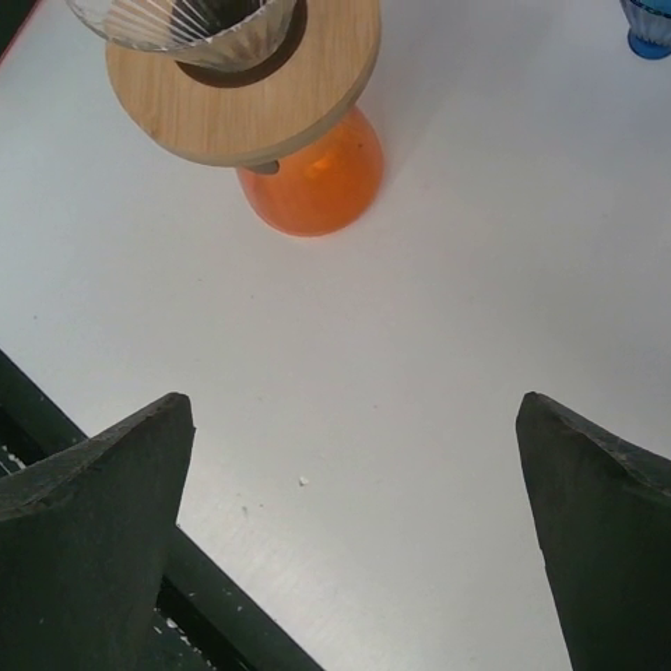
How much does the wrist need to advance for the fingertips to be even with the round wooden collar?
0.136 m

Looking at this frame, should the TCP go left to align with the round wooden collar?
yes

